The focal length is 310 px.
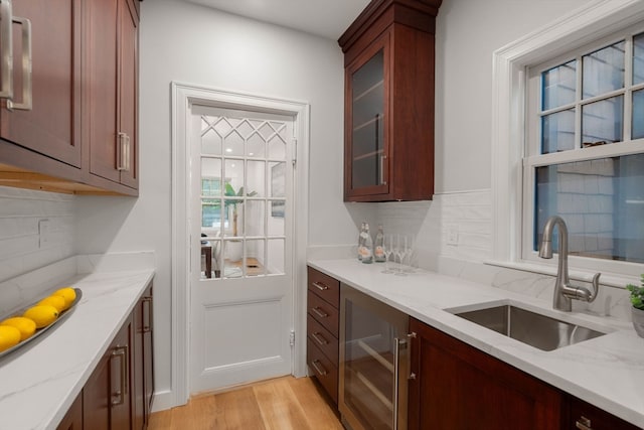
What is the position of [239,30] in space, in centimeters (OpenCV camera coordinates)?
(-58, -129, 219)

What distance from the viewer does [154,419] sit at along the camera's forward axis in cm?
191

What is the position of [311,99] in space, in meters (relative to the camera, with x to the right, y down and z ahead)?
(-0.08, -0.89, 2.40)

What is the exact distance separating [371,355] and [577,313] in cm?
88

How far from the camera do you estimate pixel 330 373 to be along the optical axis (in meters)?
1.96

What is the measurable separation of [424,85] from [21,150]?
6.53 ft

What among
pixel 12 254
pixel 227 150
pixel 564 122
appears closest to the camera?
pixel 12 254

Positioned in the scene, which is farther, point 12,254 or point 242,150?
point 242,150

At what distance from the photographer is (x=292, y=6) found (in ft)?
6.83

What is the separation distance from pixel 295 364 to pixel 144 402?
41.3 inches

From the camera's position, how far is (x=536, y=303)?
1332 millimetres

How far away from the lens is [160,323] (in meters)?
2.02

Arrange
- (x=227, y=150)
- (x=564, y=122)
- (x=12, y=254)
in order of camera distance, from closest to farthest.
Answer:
(x=12, y=254) < (x=564, y=122) < (x=227, y=150)

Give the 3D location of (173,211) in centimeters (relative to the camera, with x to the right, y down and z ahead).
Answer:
(-96, -2, 201)

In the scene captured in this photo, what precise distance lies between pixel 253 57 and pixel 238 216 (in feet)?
3.72

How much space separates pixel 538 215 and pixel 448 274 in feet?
1.91

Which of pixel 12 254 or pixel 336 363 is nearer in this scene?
pixel 12 254

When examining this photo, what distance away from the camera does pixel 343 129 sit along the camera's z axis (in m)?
2.50

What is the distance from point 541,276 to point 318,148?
1646 mm

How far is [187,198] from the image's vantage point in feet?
6.79

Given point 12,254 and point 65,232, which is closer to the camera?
point 12,254

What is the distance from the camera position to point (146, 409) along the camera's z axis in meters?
1.68

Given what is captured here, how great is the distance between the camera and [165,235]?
2.02m
